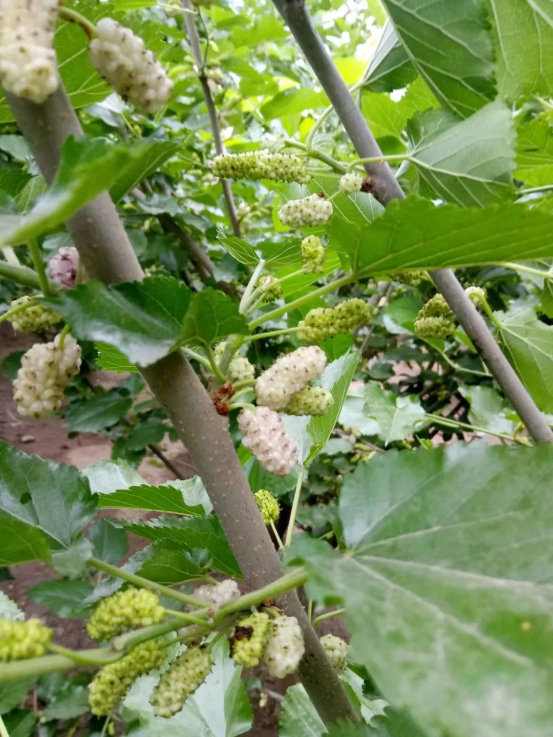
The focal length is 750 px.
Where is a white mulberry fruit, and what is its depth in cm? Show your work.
Location: (129, 66)
Opposite edges: (97, 24), (163, 106)
Span in the image = √((163 - 97)² + (106 - 24)²) = 105 px
True span ≈ 2.5 cm
Depth = focal length × true span / span in the image = 750 × 2.5 / 105 = 17.9 cm
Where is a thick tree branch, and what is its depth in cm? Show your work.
Location: (183, 400)
Opposite edges: (11, 95), (351, 718)
Span in the image = √((351 - 11)² + (718 - 95)²) = 710 px
True span ≈ 18.9 cm
Depth = focal length × true span / span in the image = 750 × 18.9 / 710 = 20.0 cm
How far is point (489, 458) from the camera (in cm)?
19.2
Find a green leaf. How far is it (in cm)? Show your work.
Location: (127, 315)
Opposite edges: (45, 303), (182, 319)
Span in the image = √((182 - 45)² + (319 - 303)²) = 138 px
True span ≈ 3.3 cm
Depth = focal length × true span / span in the image = 750 × 3.3 / 138 = 17.9 cm
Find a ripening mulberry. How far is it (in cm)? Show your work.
Location: (260, 166)
Opposite edges: (211, 164), (306, 169)
Span in the image = √((306 - 211)² + (169 - 164)²) = 95 px
True span ≈ 3.4 cm
Depth = focal length × true span / span in the image = 750 × 3.4 / 95 = 26.8 cm
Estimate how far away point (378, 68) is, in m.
0.30
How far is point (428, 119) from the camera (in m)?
0.27
